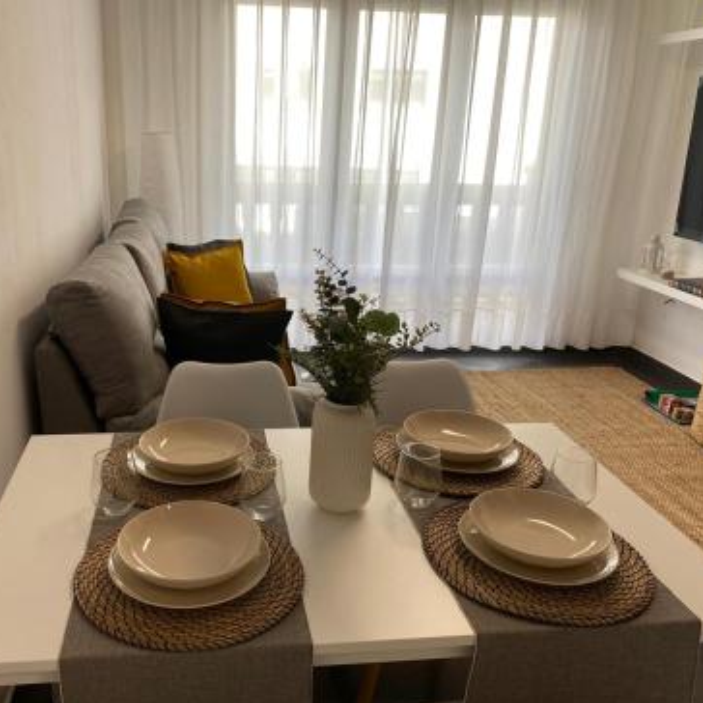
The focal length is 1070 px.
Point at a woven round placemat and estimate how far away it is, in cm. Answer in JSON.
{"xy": [535, 595], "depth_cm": 181.9}
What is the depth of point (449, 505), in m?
2.109
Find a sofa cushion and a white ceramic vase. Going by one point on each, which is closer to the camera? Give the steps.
Sofa cushion: at (111, 331), depth ≈ 282.7 cm
White ceramic vase: at (340, 456), depth ≈ 204.1 cm
Comparison: 204.1 < 282.7
Closer: white ceramic vase
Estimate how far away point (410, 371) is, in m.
2.683
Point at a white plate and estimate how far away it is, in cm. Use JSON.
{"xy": [190, 595], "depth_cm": 177.7}
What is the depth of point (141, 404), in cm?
294.2
